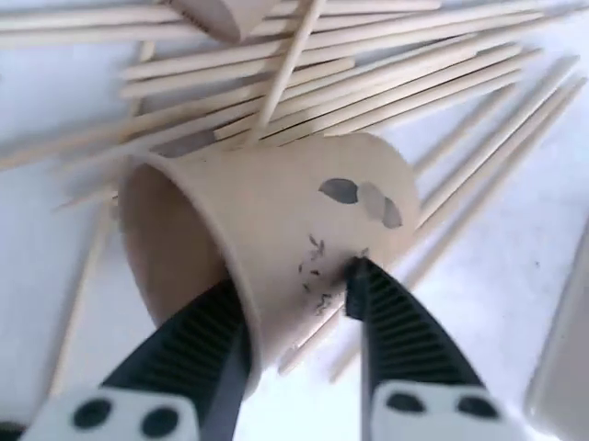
[request] how far is the tan paper cup at (277, 230) from the spot at (571, 35) in real life
Give it in millimetres.
[reply] 212
[request] Depth of the tan paper cup at (277, 230) from the viewer, in millimetres?
[reply] 114
[request] For my depth test, please say which of the spot at (204, 328) and the spot at (521, 77) is the farther object.
[reply] spot at (521, 77)
